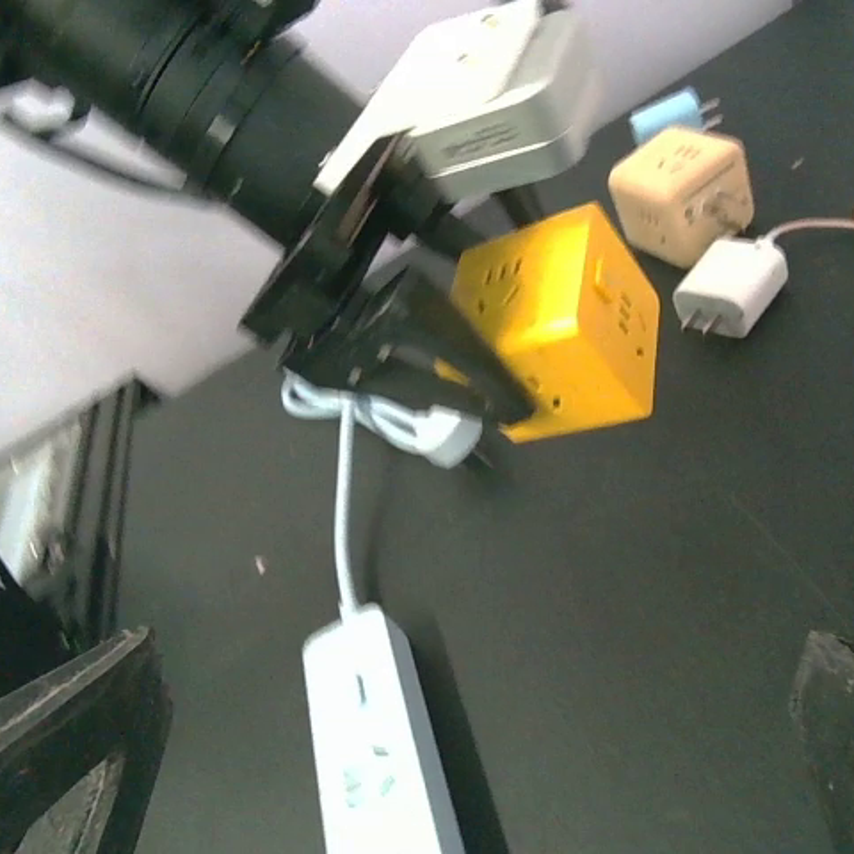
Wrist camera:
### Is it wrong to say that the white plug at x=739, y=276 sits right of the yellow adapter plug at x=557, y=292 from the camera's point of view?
no

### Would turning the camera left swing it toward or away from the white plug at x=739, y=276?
away from

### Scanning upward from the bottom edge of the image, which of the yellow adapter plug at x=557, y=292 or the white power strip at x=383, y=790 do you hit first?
the white power strip

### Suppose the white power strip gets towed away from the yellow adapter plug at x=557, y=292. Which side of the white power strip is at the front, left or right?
left

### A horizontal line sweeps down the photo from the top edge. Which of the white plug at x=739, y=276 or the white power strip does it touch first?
the white plug

